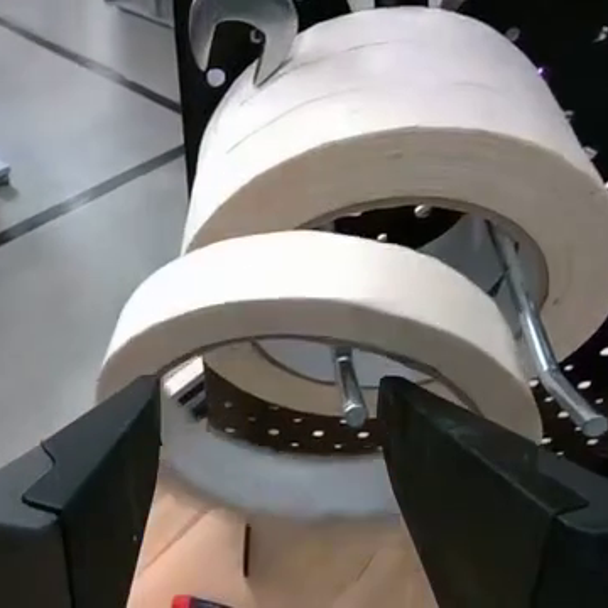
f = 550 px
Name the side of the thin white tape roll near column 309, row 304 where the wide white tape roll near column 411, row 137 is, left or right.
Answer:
Right.
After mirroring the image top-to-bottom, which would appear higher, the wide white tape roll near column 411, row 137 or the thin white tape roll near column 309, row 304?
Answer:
The thin white tape roll.
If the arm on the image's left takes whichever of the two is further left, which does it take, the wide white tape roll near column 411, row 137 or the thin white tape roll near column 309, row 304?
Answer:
The thin white tape roll.
